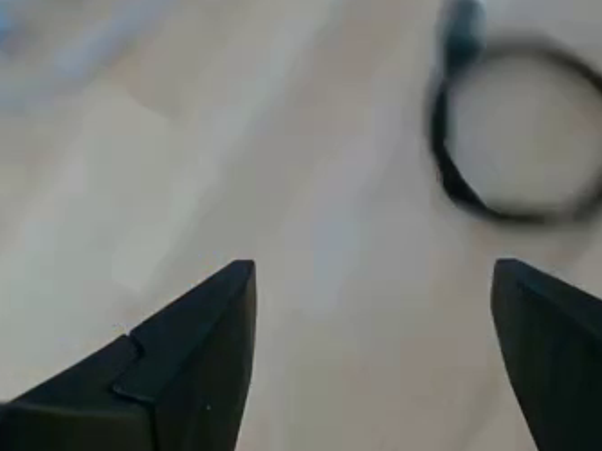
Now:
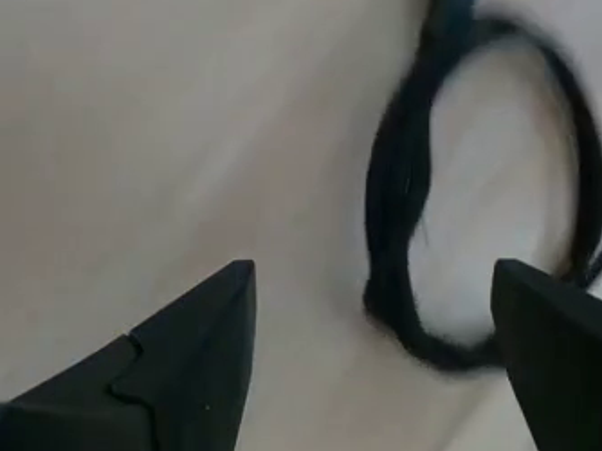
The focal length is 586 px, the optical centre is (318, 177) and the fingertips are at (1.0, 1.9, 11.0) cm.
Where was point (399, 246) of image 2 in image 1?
[453, 169]
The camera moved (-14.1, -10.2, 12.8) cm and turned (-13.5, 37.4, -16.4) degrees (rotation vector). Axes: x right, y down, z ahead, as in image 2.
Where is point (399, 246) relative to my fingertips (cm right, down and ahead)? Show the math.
Same point in image 1: (453, 169)
Lens distortion: small
Without the rotation = (453, 169) rotated by (13.5, -37.4, 16.4) degrees = (73, 2)
Shift in x = 73 − 399 = -326 px
Pixels from centre = 73 − 318 = -245 px
Depth = (focal length × move right − pixels from centre × move ahead) / shift = (586 × (-14.1) − (-245) × 12.8) / (-326) = (-8262.6 − (-3136)) / (-326) = -5126.6 / (-326) = 15.7 cm
Right of the camera = (x − centre x) × depth / focal length = (399 − 318) × 15.7 / 586 = 2.2 cm
Down from the camera = (y − centre y) × depth / focal length = (246 − 177) × 15.7 / 586 = 1.8 cm
Offset = (right, down, depth) − fingertips = (2.2, 1.8, 15.7) − (1.0, 1.9, 11.0) = (1.2, -0.1, 4.7) cm
Would the fingertips close on that exact spot? no
